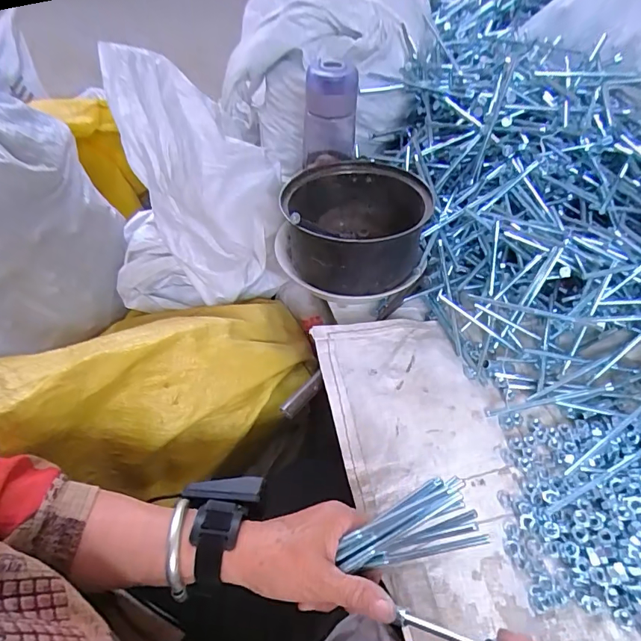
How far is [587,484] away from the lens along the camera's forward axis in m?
0.416

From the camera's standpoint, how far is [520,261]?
21.80 inches

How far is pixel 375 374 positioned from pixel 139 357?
0.792ft

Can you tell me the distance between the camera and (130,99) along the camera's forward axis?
0.481 m

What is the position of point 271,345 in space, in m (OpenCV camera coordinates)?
(-0.060, 0.030, 0.542)

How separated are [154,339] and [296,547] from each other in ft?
0.793

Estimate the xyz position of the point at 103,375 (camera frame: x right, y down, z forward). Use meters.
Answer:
(-0.200, 0.051, 0.410)

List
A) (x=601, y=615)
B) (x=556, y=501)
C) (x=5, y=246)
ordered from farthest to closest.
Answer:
1. (x=5, y=246)
2. (x=556, y=501)
3. (x=601, y=615)

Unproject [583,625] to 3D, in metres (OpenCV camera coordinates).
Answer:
(0.208, 0.242, 0.353)

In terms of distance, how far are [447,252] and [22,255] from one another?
0.475 metres

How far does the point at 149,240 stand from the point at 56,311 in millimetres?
134

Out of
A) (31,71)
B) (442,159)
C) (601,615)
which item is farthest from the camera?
(31,71)

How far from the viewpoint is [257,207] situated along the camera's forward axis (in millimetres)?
573

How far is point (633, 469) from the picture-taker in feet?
1.373

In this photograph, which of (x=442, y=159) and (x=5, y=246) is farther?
(x=442, y=159)

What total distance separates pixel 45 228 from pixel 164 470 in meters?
0.288

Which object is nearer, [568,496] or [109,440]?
[568,496]

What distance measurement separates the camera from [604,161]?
0.536m

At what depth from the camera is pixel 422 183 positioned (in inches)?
19.89

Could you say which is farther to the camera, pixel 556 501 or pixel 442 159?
pixel 442 159

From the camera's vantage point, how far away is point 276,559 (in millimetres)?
324

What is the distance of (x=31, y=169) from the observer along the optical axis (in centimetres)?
44.6

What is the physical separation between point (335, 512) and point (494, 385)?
0.812ft
